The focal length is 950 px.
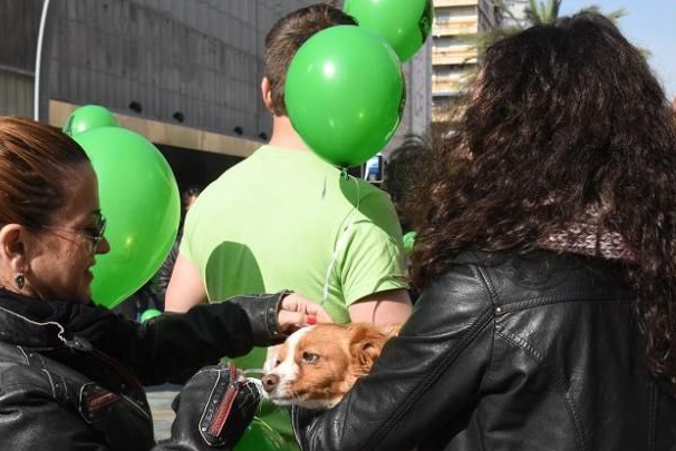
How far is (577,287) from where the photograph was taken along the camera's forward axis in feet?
5.51

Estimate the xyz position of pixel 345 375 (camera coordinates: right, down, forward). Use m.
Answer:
(0.02, 0.32, 2.00)

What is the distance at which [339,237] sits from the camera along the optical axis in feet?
8.26

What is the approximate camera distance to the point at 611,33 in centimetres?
186

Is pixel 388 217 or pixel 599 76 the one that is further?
pixel 388 217

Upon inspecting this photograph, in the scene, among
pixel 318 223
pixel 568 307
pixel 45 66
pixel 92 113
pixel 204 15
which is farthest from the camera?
pixel 204 15

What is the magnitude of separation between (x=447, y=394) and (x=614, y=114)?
603mm

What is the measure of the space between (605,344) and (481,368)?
23 centimetres

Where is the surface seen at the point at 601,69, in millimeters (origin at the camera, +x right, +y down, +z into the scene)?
(485, -286, 1789)

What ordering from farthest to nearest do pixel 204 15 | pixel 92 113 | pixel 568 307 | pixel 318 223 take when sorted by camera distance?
pixel 204 15 → pixel 92 113 → pixel 318 223 → pixel 568 307

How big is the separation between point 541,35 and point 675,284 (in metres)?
0.54

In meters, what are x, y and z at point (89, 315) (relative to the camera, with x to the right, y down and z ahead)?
(-0.48, 0.18, 1.82)

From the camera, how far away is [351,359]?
2.01 metres

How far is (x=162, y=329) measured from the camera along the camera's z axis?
2293mm

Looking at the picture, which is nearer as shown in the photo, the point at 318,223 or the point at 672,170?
the point at 672,170

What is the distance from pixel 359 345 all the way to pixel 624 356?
0.56 meters

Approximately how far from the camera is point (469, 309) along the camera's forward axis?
166 centimetres

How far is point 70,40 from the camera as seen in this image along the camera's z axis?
21.5 metres

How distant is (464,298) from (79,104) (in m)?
21.2

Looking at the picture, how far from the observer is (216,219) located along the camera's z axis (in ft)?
8.82

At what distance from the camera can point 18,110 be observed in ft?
57.3

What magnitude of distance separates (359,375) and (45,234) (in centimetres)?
71
